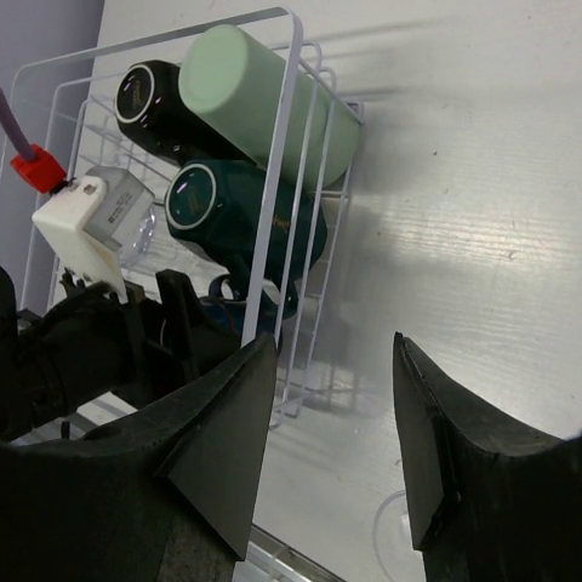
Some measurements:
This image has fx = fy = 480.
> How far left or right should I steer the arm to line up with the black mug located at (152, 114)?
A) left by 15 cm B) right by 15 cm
A)
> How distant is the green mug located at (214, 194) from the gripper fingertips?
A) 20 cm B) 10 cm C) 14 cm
A)
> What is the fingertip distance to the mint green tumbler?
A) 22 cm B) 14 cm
A)
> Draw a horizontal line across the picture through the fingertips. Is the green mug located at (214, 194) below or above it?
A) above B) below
A)
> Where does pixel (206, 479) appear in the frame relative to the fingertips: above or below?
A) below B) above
A)
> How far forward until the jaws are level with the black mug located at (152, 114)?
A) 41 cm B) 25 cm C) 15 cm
B)
